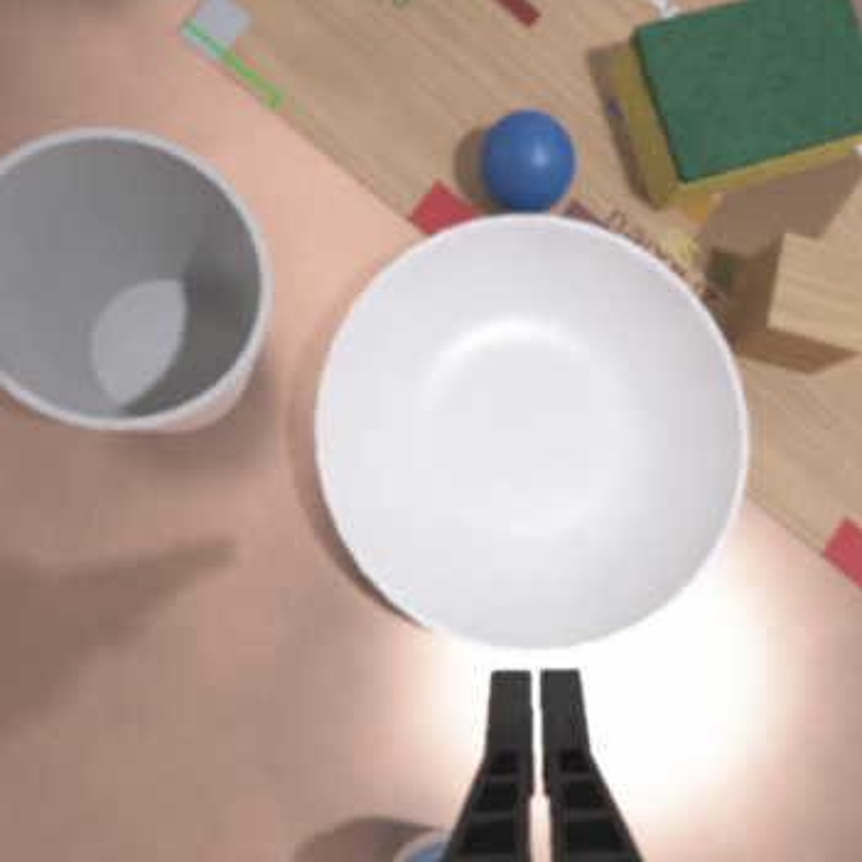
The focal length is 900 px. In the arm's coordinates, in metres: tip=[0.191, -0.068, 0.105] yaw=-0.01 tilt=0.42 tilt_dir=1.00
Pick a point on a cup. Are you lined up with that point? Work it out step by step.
Cup: pixel (111, 281)
Spot straight below the gripper: (425, 625)
Offset right in the picture: about -0.111 m
Offset up in the picture: about 0.134 m
Picture right, in the arm's axes = (cos(yaw), sin(yaw)) = (cos(-0.01), sin(-0.01)) = (1.000, -0.010)
Picture up, in the arm's axes = (-sin(yaw), cos(yaw)) = (0.010, 1.000)
Move = offset right * picture right + offset up * picture up = -0.111 * (1.000, -0.010) + 0.134 * (0.010, 1.000) = (-0.110, 0.135) m
New position = tip + move = (0.191, -0.068) + (-0.110, 0.135) = (0.081, 0.067) m
Distance to move = sqrt((-0.110)^2 + 0.135^2) = 0.174 m
Lined up (within 0.02 m)? 0.174 >= 0.02, so no
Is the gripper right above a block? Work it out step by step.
Block: pixel (801, 305)
Spot straight below the gripper: (425, 625)
Offset right in the picture: about 0.155 m
Offset up in the picture: about 0.123 m
Picture right, in the arm's axes = (cos(yaw), sin(yaw)) = (cos(-0.01), sin(-0.01)) = (1.000, -0.010)
Picture up, in the arm's axes = (-sin(yaw), cos(yaw)) = (0.010, 1.000)
Move = offset right * picture right + offset up * picture up = 0.155 * (1.000, -0.010) + 0.123 * (0.010, 1.000) = (0.156, 0.121) m
New position = tip + move = (0.191, -0.068) + (0.156, 0.121) = (0.347, 0.053) m
Distance to move = sqrt(0.156^2 + 0.121^2) = 0.197 m
Lined up (within 0.02 m)? 0.197 >= 0.02, so no
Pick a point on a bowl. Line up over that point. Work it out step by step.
Bowl: pixel (531, 435)
Spot straight below the gripper: (425, 625)
Offset right in the picture: about 0.050 m
Offset up in the picture: about 0.077 m
Picture right, in the arm's axes = (cos(yaw), sin(yaw)) = (cos(-0.01), sin(-0.01)) = (1.000, -0.010)
Picture up, in the arm's axes = (-sin(yaw), cos(yaw)) = (0.010, 1.000)
Move = offset right * picture right + offset up * picture up = 0.050 * (1.000, -0.010) + 0.077 * (0.010, 1.000) = (0.051, 0.076) m
New position = tip + move = (0.191, -0.068) + (0.051, 0.076) = (0.242, 0.008) m
Distance to move = sqrt(0.051^2 + 0.076^2) = 0.092 m
Lined up before moving (within 0.02 m)? 0.092 >= 0.02, so no
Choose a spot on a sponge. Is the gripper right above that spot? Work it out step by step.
Sponge: pixel (747, 92)
Spot straight below the gripper: (425, 625)
Offset right in the picture: about 0.139 m
Offset up in the picture: about 0.213 m
Picture right, in the arm's axes = (cos(yaw), sin(yaw)) = (cos(-0.01), sin(-0.01)) = (1.000, -0.010)
Picture up, in the arm's axes = (-sin(yaw), cos(yaw)) = (0.010, 1.000)
Move = offset right * picture right + offset up * picture up = 0.139 * (1.000, -0.010) + 0.213 * (0.010, 1.000) = (0.141, 0.212) m
New position = tip + move = (0.191, -0.068) + (0.141, 0.212) = (0.332, 0.144) m
Distance to move = sqrt(0.141^2 + 0.212^2) = 0.255 m
Lined up (within 0.02 m)? 0.255 >= 0.02, so no
